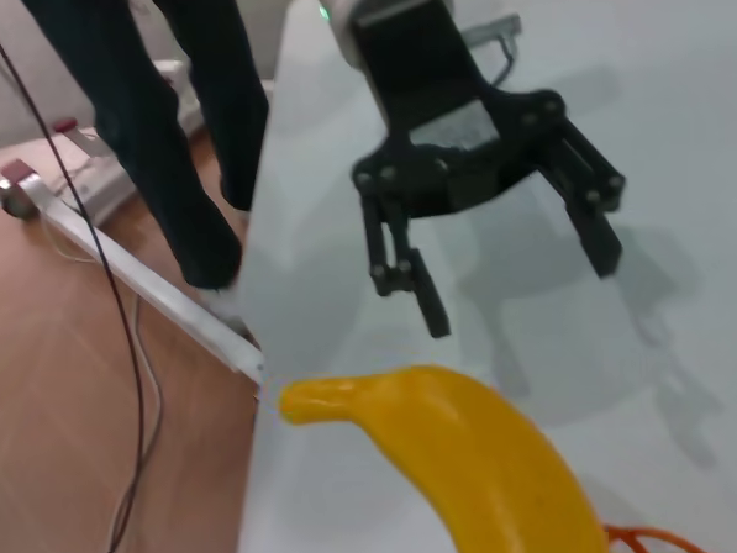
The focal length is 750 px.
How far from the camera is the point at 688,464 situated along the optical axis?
30.5 centimetres

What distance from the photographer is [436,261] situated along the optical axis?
42.8cm

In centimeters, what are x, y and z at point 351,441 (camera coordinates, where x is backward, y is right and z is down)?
(-36.0, -0.8, 7.9)

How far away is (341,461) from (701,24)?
15.13 inches

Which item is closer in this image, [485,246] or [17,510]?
[485,246]

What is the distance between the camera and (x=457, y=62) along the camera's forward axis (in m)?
0.318

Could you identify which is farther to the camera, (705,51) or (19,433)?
(19,433)

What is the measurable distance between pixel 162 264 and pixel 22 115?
1.011 m

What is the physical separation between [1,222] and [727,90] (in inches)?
79.99

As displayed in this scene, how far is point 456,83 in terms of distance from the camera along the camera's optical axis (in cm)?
31.4

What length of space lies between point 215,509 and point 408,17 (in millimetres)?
1093

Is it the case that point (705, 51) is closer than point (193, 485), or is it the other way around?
point (705, 51)

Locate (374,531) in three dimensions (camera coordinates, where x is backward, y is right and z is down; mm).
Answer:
(-325, 3, 110)

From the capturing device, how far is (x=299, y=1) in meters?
0.726

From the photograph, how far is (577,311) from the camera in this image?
374 mm

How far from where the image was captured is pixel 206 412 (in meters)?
1.402

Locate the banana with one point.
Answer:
(477, 464)

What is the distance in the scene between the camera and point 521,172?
303 millimetres
